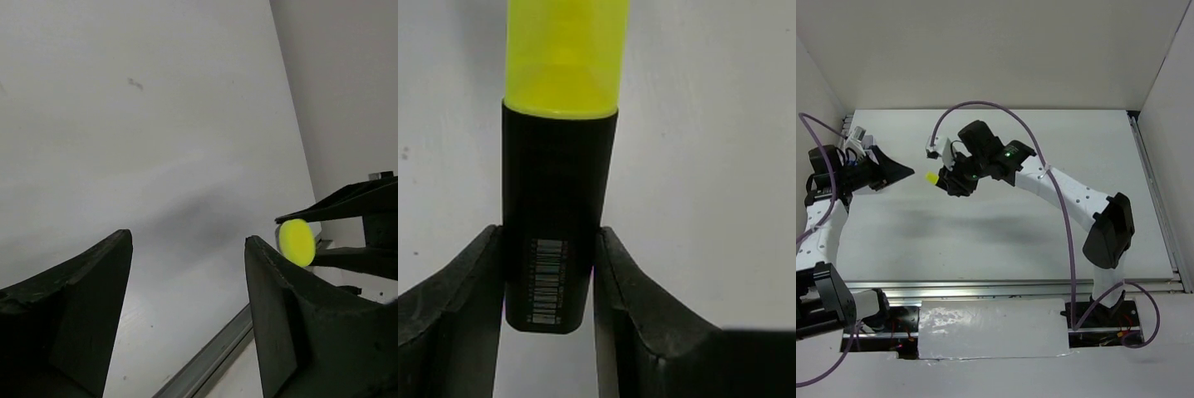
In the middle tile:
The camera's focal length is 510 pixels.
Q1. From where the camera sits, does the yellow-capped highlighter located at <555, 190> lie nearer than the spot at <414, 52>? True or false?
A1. true

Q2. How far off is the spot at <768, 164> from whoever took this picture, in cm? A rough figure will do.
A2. It's 36 cm away.

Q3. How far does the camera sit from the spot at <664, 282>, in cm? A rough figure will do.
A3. About 36 cm from the camera.

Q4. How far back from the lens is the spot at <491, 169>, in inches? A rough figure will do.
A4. About 14 in from the camera.

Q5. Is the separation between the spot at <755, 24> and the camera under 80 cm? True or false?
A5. true

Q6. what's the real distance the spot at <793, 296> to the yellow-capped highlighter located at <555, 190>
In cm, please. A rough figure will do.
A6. About 30 cm apart.

